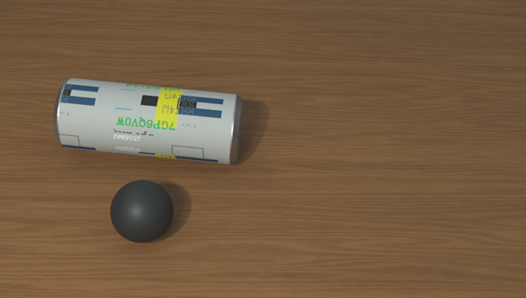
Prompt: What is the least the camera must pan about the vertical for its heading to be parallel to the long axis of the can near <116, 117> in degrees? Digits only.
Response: 90

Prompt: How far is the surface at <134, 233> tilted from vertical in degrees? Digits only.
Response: 8

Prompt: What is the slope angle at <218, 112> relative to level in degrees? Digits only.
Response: 18

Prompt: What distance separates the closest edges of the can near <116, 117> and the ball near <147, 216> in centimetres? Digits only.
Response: 3.2

